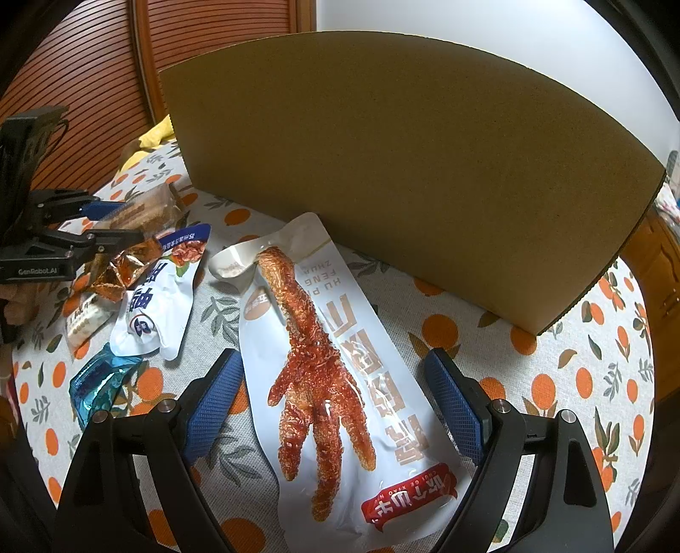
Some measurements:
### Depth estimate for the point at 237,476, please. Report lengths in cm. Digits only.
8.4

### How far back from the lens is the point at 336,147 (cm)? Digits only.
11.1

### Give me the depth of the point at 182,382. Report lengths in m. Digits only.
0.109

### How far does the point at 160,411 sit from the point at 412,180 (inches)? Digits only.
5.1

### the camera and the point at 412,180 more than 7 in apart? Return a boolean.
False

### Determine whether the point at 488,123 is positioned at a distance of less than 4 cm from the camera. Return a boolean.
False

